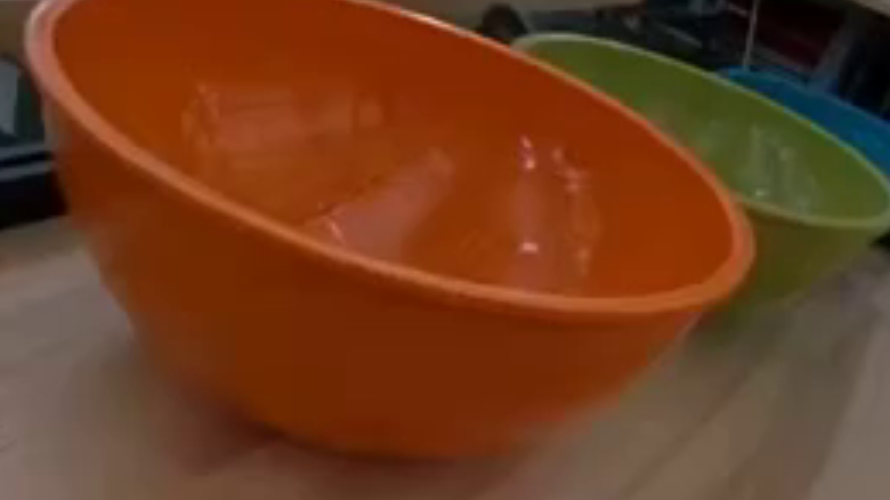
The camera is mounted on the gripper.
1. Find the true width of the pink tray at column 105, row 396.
I don't see any pink tray in this image.
